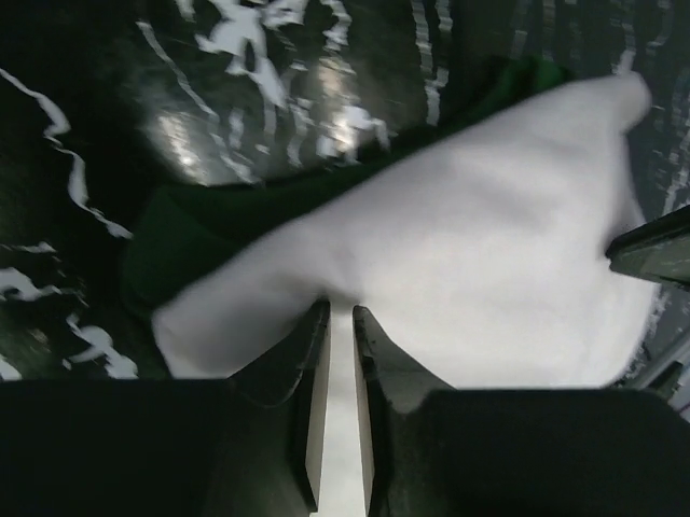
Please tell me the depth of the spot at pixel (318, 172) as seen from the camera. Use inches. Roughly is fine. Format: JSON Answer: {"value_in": 6}
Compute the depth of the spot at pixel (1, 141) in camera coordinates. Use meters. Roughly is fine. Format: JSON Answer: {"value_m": 0.11}
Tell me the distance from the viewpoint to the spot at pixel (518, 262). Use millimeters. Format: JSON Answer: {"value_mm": 178}
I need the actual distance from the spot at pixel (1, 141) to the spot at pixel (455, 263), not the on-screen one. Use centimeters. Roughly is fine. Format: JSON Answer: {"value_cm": 15}
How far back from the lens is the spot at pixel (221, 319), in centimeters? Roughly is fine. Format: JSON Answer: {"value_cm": 14}
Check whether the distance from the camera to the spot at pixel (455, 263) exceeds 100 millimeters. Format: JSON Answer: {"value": true}
